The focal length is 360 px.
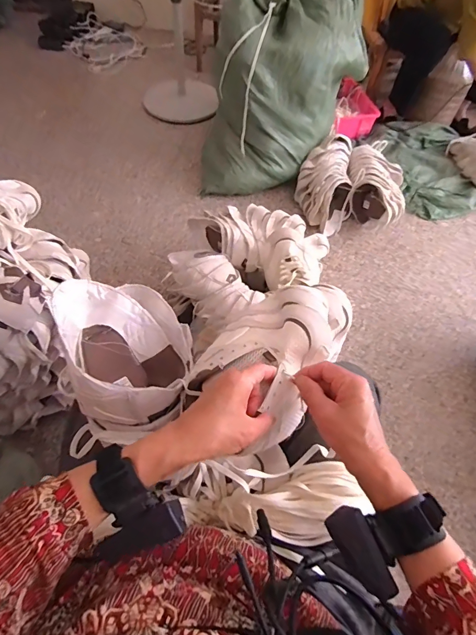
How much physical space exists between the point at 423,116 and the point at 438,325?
3.303 feet

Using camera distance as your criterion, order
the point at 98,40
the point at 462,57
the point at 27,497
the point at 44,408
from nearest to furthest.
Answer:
the point at 27,497, the point at 44,408, the point at 462,57, the point at 98,40

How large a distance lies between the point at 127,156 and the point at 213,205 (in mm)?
444

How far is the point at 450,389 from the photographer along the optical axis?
40.63 inches

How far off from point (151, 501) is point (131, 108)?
181.0cm

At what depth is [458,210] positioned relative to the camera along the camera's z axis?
56.39 inches

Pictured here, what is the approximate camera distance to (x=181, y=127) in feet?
5.407

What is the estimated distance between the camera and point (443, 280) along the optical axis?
1252 mm

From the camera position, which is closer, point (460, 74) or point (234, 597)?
point (234, 597)

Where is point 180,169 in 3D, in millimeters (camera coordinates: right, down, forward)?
(-227, -581, 1434)

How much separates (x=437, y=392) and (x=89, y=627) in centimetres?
100.1

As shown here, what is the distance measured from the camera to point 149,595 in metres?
0.318

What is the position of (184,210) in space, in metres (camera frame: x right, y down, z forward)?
(-0.195, -0.393, 1.339)

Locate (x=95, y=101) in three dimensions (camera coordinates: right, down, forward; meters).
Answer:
(-0.648, -0.984, 1.663)

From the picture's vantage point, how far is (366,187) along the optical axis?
130.2cm

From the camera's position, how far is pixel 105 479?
29.7 cm

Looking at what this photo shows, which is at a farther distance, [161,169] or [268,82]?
[161,169]

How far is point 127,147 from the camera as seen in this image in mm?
1535

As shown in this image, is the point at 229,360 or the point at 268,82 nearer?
the point at 229,360

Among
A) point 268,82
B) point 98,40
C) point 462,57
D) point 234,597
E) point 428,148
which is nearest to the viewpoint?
point 234,597

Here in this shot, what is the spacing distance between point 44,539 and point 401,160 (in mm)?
1726

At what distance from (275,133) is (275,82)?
0.553 feet

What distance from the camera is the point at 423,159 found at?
1559 mm
